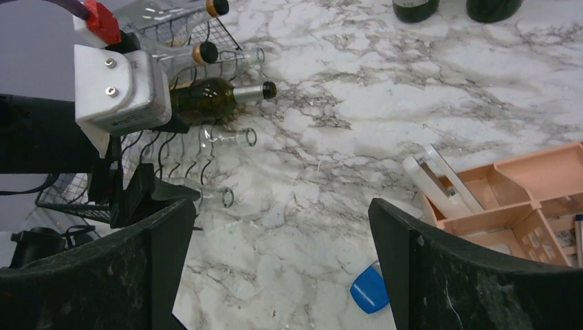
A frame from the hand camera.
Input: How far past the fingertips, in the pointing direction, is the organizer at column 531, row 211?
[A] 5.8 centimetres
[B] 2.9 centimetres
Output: [A]
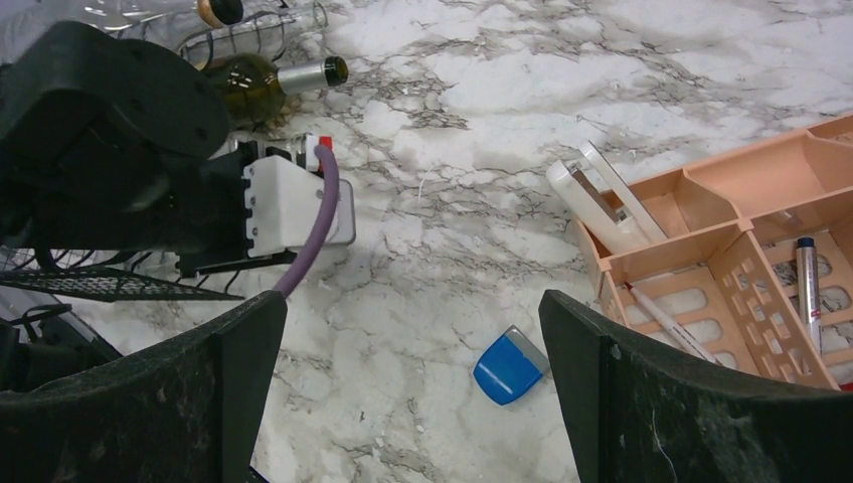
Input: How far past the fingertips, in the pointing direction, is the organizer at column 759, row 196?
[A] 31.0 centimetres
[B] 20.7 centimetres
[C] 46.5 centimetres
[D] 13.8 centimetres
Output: [D]
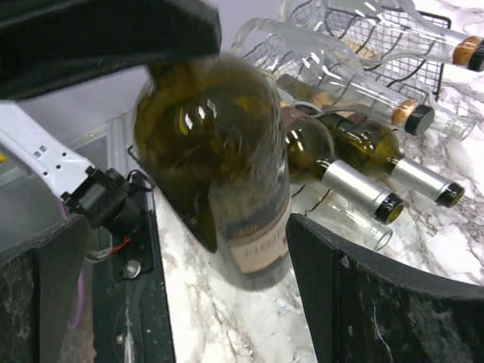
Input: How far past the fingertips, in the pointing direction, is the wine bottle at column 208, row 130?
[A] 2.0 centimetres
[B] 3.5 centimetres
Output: [A]
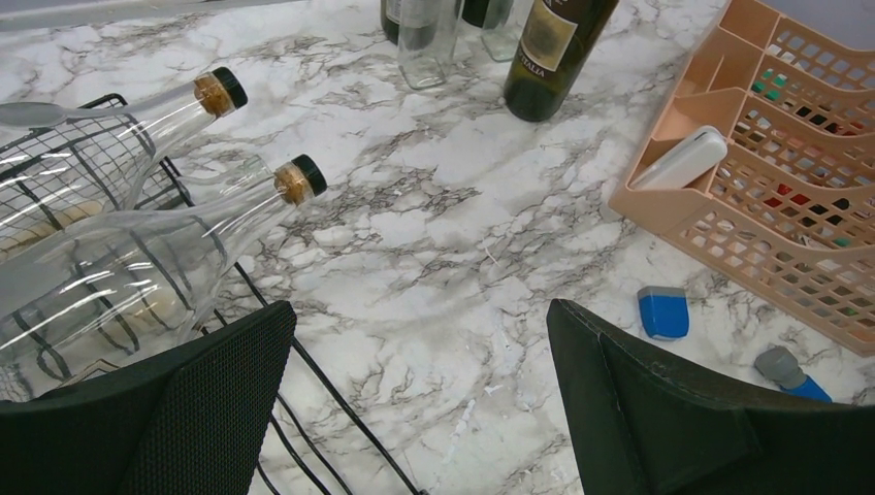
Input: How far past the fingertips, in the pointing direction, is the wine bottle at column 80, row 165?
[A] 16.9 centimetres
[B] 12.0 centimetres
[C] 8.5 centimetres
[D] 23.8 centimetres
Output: [A]
